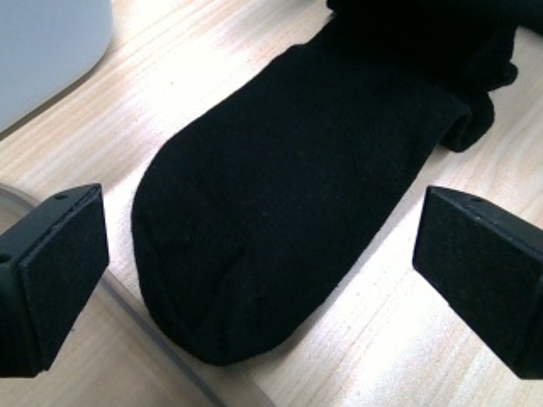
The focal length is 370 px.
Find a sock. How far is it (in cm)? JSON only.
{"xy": [277, 182], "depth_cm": 14.1}
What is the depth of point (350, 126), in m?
0.152
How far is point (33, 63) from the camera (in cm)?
12.6
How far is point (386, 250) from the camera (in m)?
0.140
